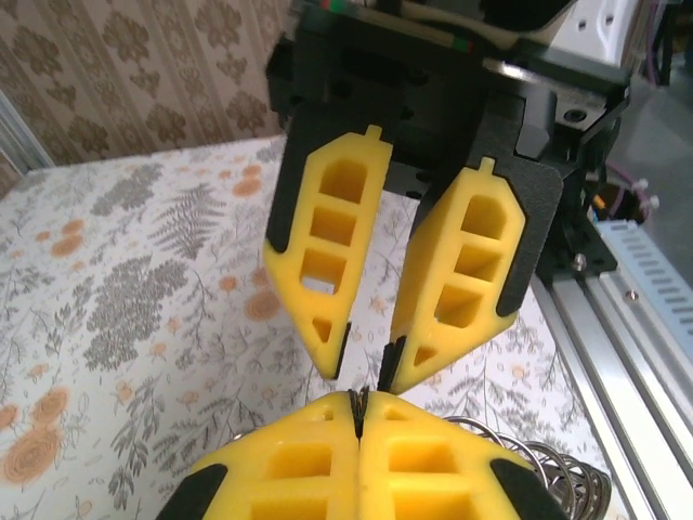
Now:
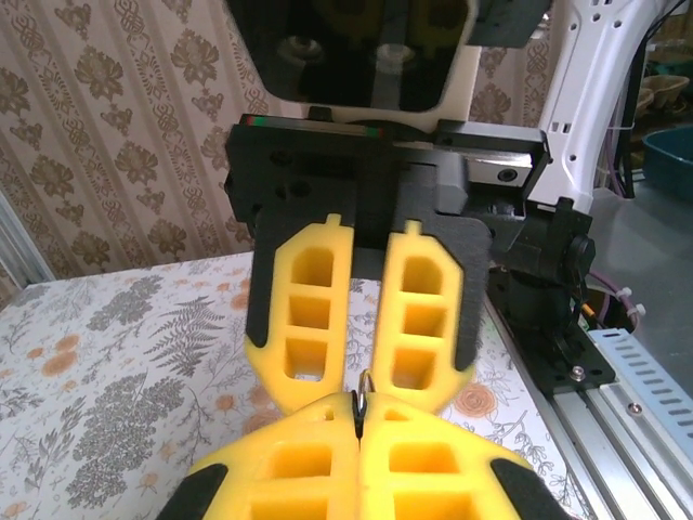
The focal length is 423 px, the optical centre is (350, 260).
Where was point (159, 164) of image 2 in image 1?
[151, 39]
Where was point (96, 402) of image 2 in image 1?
[105, 281]
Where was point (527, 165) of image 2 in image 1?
moved
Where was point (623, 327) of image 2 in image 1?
[632, 219]
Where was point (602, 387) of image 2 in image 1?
[602, 276]
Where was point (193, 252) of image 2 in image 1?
[193, 141]
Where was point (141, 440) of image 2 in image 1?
[149, 315]
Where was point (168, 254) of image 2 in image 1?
[168, 142]
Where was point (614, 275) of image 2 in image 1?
[632, 167]
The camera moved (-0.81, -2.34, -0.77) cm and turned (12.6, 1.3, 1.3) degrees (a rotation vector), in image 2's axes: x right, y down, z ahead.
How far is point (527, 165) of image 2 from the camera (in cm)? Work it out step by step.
Match in image 1: it moved, so can't triangulate
Depth ≈ 12.9 cm
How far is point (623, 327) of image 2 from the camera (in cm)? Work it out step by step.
Match in image 1: (632, 219)
Lens distortion: small
Without the rotation = (632, 219) rotated by (-12.6, -1.3, -1.3) degrees = (619, 306)
Shift in y = 306 − 327 = -21 px
Pixels from centre = 306 − 260 = 46 px
Depth = (focal length × move down − pixels from centre × move ahead) ÷ shift = (423 × (-2.34) − 46 × (-0.77)) ÷ (-21) = (-989.82 − (-35.42)) ÷ (-21) = -954.4 ÷ (-21) = 45.4 cm
